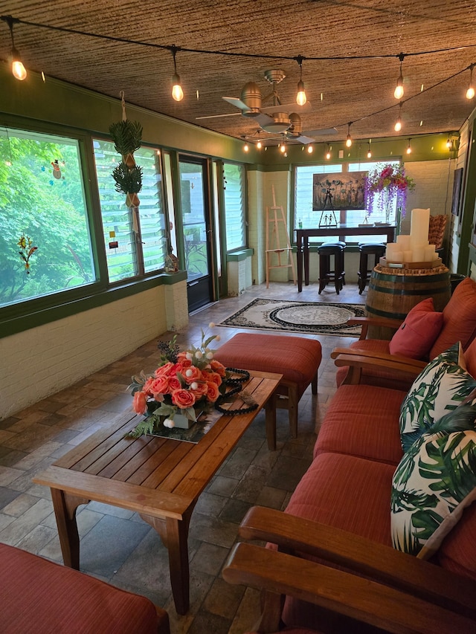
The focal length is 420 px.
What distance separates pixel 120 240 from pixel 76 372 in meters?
1.43

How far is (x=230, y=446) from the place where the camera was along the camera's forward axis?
1.73 meters

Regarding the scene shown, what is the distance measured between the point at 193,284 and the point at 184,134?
1.95m

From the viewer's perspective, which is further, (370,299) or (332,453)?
(370,299)

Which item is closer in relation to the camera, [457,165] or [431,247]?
[431,247]

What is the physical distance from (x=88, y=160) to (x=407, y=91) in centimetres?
309

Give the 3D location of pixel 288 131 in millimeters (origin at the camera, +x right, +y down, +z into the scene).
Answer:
(510, -1881, 4250)

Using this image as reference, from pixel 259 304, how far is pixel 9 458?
4.11 m

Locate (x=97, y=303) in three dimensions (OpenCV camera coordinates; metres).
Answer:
(-1.31, -0.12, 3.90)

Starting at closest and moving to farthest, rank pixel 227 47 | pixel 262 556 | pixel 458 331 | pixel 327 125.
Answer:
pixel 262 556 < pixel 458 331 < pixel 227 47 < pixel 327 125

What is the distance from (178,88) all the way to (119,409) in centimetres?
221

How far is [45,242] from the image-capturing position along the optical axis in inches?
135

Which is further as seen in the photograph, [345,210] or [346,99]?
[345,210]

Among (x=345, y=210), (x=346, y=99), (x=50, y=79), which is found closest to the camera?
(x=50, y=79)

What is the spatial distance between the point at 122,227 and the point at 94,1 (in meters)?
2.34

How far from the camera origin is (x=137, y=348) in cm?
450

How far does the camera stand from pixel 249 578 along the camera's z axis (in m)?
1.03

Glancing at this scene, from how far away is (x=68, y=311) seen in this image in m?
3.57

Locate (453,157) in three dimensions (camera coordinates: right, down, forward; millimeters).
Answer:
(3453, -2564, 6711)

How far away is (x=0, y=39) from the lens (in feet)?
8.32

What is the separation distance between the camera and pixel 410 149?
6.18 m

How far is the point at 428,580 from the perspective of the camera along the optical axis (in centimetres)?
99

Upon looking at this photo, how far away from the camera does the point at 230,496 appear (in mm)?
2168
